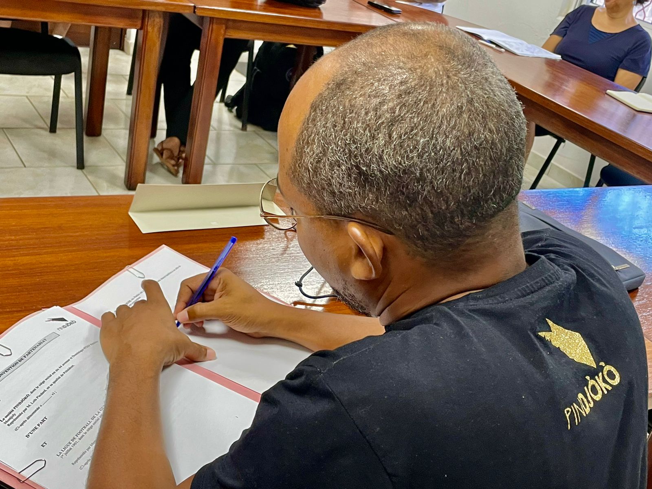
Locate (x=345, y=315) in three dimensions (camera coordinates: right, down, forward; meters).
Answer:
(0.03, 0.11, 1.03)

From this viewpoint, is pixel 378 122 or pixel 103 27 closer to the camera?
pixel 378 122

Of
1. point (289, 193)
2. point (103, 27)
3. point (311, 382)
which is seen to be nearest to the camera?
point (311, 382)

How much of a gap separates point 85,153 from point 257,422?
2785 millimetres

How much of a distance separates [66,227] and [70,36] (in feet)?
12.9

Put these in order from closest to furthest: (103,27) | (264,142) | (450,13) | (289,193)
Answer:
(289,193) → (103,27) → (264,142) → (450,13)

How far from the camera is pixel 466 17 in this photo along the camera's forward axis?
16.2 feet

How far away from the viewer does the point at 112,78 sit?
415cm

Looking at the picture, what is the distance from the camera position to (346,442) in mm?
539

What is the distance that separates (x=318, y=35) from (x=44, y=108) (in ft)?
5.68

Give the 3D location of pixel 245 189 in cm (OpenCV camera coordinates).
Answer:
(-15, -11, 124)

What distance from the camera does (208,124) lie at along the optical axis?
266cm

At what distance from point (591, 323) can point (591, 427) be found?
12cm

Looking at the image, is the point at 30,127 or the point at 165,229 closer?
the point at 165,229

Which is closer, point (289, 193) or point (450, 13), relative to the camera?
point (289, 193)

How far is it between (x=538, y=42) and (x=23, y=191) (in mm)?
3493

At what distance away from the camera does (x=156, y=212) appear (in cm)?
117

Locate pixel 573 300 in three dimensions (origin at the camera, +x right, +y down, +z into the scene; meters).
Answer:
(0.27, 0.06, 0.70)

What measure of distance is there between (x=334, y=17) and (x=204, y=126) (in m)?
0.70

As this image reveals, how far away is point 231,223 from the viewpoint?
120 centimetres

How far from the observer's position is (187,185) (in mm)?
1165

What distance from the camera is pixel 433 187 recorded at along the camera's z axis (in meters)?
0.61

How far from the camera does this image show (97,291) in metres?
0.94
